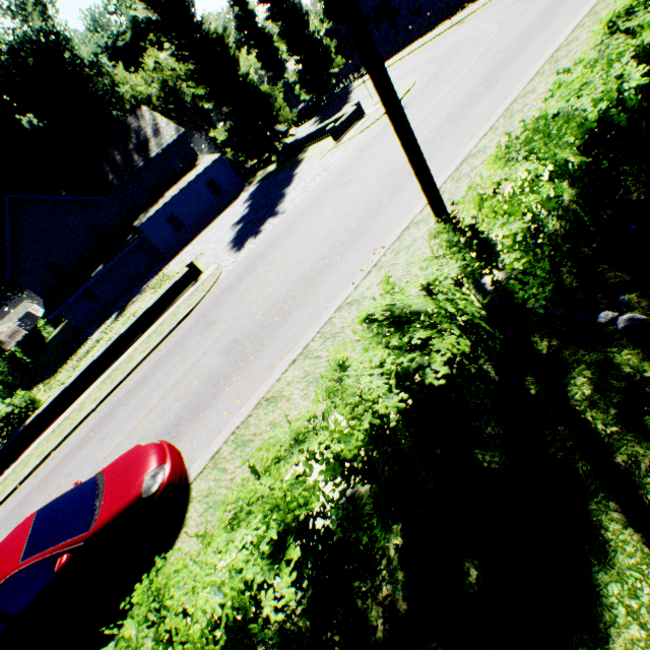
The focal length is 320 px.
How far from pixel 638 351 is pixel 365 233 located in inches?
274

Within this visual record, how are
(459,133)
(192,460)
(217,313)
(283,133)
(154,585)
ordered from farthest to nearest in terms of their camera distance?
(283,133)
(217,313)
(459,133)
(192,460)
(154,585)

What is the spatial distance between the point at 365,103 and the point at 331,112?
1020 cm

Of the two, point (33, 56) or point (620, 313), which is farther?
point (33, 56)

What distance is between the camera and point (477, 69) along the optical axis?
1358cm

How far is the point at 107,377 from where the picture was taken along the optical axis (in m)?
14.6

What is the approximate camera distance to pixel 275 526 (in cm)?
248

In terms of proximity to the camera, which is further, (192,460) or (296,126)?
(296,126)

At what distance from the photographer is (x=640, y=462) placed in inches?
113

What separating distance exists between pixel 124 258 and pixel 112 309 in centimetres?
603

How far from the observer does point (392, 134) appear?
14.4 meters

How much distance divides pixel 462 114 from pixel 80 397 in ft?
64.1

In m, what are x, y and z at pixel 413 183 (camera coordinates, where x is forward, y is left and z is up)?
(9.72, -2.66, 4.24)

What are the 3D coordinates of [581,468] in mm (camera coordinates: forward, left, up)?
(3068, -2421, -1357)

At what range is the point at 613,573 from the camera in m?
2.52

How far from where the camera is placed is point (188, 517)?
562 centimetres

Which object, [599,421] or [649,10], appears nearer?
[599,421]

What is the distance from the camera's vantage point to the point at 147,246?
1300 inches

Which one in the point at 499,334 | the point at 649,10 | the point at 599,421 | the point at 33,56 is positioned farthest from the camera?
the point at 33,56

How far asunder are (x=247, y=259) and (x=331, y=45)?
38723 millimetres

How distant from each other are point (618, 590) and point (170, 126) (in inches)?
1648

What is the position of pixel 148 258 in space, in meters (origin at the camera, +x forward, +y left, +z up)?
(33.31, 18.06, 6.82)

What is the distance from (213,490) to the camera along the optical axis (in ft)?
18.7
